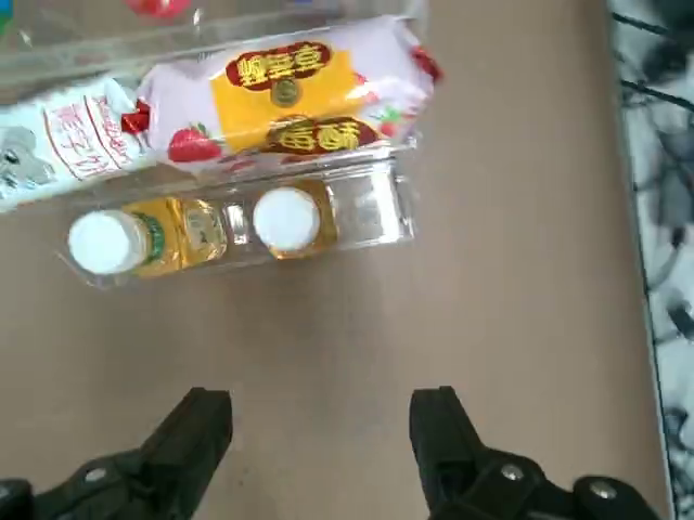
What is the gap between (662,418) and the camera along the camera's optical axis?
0.45m

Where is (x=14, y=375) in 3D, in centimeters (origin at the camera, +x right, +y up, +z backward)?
(-35.0, -11.6, -43.4)

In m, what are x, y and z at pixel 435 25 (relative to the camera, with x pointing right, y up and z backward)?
(0.082, 0.231, -0.401)

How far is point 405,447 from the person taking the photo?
447mm

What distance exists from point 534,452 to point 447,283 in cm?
21.1

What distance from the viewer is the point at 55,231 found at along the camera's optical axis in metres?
0.42

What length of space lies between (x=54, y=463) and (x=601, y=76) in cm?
69.0

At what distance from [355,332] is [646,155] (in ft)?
1.13

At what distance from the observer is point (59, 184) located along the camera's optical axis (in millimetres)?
259

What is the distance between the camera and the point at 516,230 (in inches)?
16.66

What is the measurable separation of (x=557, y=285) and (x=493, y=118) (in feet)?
0.60

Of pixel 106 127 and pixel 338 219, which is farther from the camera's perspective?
pixel 338 219

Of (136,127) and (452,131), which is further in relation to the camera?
(452,131)

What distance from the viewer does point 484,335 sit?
43.5 cm

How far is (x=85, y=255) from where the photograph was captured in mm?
259

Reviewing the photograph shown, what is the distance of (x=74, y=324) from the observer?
42.9 cm

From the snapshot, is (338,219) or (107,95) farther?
(338,219)

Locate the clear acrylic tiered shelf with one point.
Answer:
(374, 206)
